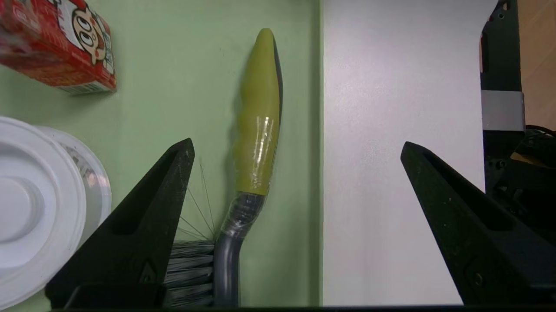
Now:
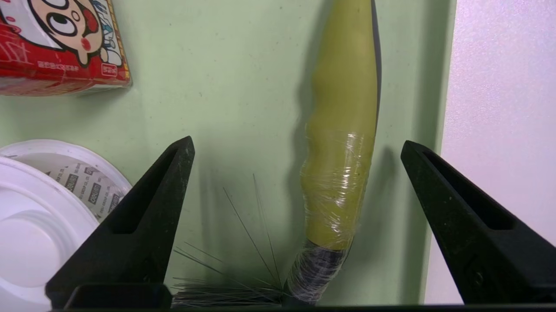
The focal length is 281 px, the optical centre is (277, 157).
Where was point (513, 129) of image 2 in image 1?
[369, 133]
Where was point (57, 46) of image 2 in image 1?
[82, 48]
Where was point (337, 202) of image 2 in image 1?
[256, 159]
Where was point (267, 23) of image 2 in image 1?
[216, 60]
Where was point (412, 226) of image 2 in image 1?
[313, 198]
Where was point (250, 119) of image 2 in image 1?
[201, 119]
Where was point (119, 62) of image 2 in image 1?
[112, 72]
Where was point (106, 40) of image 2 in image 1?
[107, 56]
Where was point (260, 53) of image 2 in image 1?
[210, 77]
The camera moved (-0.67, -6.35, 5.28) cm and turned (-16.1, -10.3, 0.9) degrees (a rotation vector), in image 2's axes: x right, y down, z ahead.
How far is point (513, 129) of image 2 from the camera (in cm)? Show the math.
Match in image 1: (369, 133)
Lens distortion: small
With the camera's turn undone = (369, 133) rotated by (16.1, 10.3, -0.9) degrees = (438, 41)
Parallax in y = 41 - 129 = -88 px
Pixels from centre = 41 - 157 = -116 px
Depth = (focal length * move down - pixels from centre * move ahead) / parallax = (281 * (-6.35) - (-116) * 5.28) / (-88) = (-1784.35 - (-612.48)) / (-88) = -1171.87 / (-88) = 13.3 cm
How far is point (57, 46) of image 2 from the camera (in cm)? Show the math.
Match in image 1: (82, 48)
Lens distortion: small
With the camera's turn undone = (82, 48) rotated by (16.1, 10.3, -0.9) degrees = (124, -35)
Parallax in y = -35 - 46 = -81 px
Pixels from centre = -35 - 157 = -192 px
Depth = (focal length * move down - pixels from centre * move ahead) / parallax = (281 * (-6.35) - (-192) * 5.28) / (-81) = (-1784.35 - (-1013.76)) / (-81) = -770.59 / (-81) = 9.5 cm
